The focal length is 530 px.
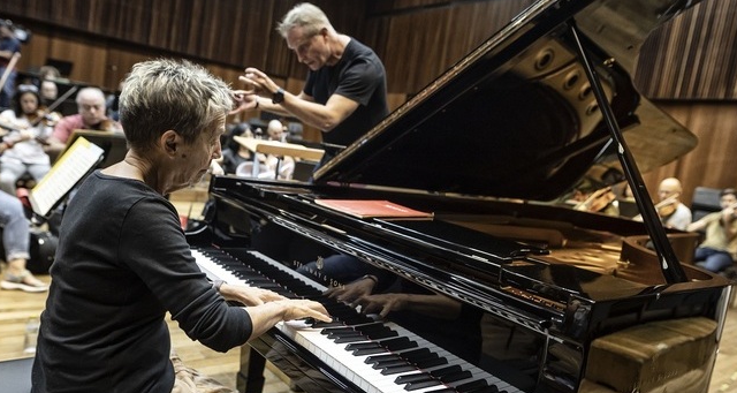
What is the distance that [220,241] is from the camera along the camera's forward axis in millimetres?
2161

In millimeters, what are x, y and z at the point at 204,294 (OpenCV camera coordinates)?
(-357, 213, 1140)

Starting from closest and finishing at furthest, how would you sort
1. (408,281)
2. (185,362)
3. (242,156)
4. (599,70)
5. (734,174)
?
(408,281)
(599,70)
(185,362)
(242,156)
(734,174)

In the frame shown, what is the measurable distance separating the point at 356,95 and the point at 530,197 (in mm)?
1243

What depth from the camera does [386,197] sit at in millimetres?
2561

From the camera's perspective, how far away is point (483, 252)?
4.47 feet

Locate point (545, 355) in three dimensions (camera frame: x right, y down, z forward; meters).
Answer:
(0.36, 0.32, 1.08)

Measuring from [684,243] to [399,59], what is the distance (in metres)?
11.2

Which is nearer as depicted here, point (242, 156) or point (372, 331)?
point (372, 331)

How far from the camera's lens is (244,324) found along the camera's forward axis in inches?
47.5

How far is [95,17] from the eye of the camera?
1074 centimetres

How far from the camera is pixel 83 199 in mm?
1163

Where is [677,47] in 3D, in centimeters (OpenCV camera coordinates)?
(505, -243, 890)

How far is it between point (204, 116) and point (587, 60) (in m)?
1.21

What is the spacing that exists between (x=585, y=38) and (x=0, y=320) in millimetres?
3545

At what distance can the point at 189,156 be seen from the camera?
1.23m

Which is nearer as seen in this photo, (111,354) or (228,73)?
(111,354)

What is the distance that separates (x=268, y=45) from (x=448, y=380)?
12828 millimetres

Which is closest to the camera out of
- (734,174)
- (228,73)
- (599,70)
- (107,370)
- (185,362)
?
(107,370)

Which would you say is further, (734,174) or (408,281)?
(734,174)

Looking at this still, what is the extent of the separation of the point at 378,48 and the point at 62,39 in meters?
7.30

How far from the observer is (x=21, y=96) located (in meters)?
5.48

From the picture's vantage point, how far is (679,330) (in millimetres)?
1310
